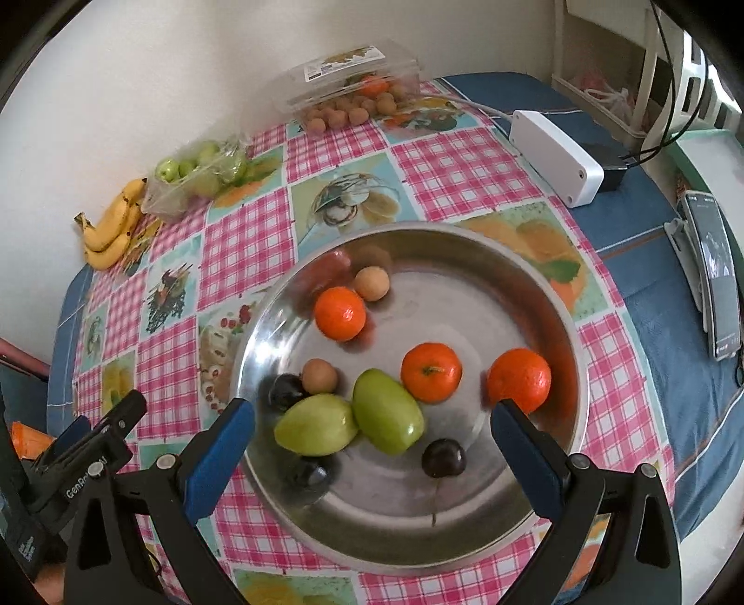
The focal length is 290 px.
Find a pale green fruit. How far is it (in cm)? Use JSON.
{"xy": [388, 414], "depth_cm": 15.2}
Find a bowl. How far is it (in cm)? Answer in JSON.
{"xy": [461, 291], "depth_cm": 19.9}
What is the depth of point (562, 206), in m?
0.207
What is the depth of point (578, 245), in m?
0.191
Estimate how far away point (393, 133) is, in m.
0.286
